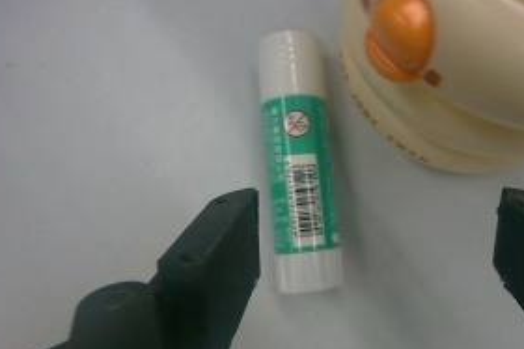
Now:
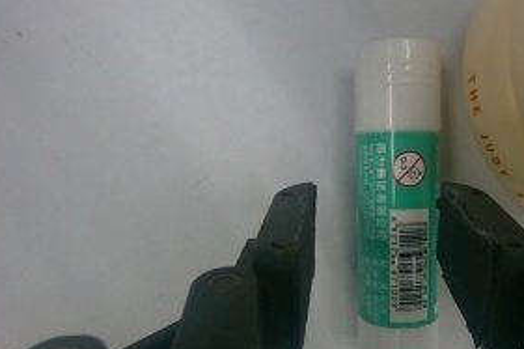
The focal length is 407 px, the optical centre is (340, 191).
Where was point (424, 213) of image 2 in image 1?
[312, 157]
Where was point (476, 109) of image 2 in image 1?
[346, 76]
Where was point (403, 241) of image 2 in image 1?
[297, 180]
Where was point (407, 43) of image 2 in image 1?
[289, 33]
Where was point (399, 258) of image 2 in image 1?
[296, 193]
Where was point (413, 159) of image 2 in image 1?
[298, 116]
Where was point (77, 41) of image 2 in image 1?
[52, 66]
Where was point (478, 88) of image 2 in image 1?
[344, 60]
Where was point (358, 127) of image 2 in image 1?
[262, 100]
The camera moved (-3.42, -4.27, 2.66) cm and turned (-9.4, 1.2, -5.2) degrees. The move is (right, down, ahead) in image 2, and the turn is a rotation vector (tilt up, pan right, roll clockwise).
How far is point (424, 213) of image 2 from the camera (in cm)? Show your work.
In image 1: (312, 157)
Lens distortion: small
With the camera's turn undone = (312, 157) rotated by (9.4, -1.2, 5.2) degrees = (309, 85)
Shift in y = 85 − 213 = -128 px
Pixels from centre = 85 − 191 = -106 px
Depth = (focal length × move down − pixels from centre × move ahead) / shift = (407 × (-4.27) − (-106) × 2.66) / (-128) = (-1737.89 − (-281.96)) / (-128) = -1455.93 / (-128) = 11.4 cm
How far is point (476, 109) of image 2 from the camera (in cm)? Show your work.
In image 1: (346, 76)
Lens distortion: small
With the camera's turn undone = (346, 76) rotated by (9.4, -1.2, 5.2) degrees = (352, 1)
Shift in x = 352 − 476 = -124 px
Pixels from centre = 352 − 340 = 12 px
Depth = (focal length × move right − pixels from centre × move ahead) / shift = (407 × (-3.42) − 12 × 2.66) / (-124) = (-1391.94 − 31.92) / (-124) = -1423.86 / (-124) = 11.5 cm
